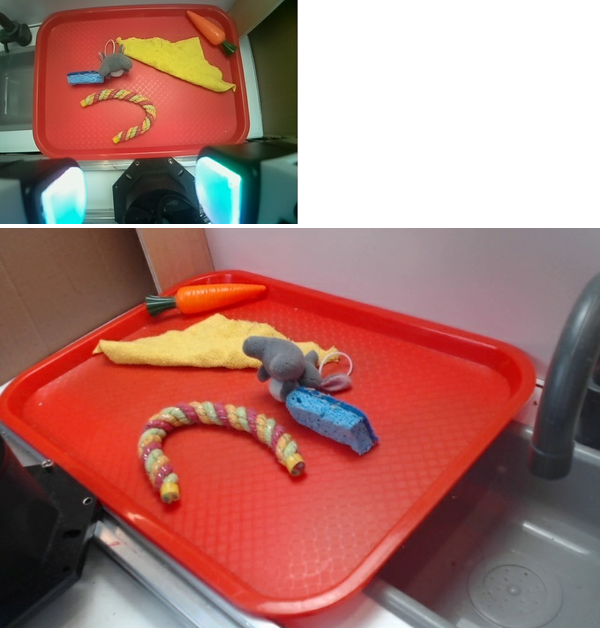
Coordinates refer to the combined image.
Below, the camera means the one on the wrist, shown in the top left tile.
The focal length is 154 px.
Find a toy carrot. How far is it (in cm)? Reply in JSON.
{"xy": [209, 29], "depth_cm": 29.0}
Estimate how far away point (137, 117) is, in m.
0.282
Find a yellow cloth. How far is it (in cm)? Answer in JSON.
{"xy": [179, 60], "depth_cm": 28.6}
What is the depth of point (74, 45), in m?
0.304
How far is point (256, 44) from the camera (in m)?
0.296
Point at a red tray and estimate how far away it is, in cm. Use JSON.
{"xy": [52, 140], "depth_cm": 28.1}
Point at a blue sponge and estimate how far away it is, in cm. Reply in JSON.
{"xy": [84, 77], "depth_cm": 27.4}
